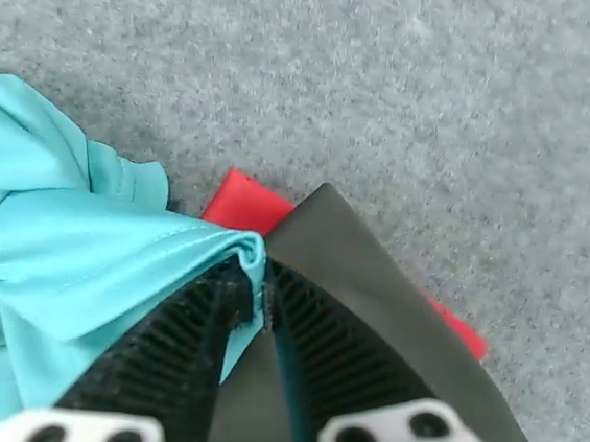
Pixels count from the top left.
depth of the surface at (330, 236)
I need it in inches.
8.9 inches
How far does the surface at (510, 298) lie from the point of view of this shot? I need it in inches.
11.0 inches
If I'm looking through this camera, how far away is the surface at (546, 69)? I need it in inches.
10.3 inches
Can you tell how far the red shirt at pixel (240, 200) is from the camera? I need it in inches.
9.3 inches
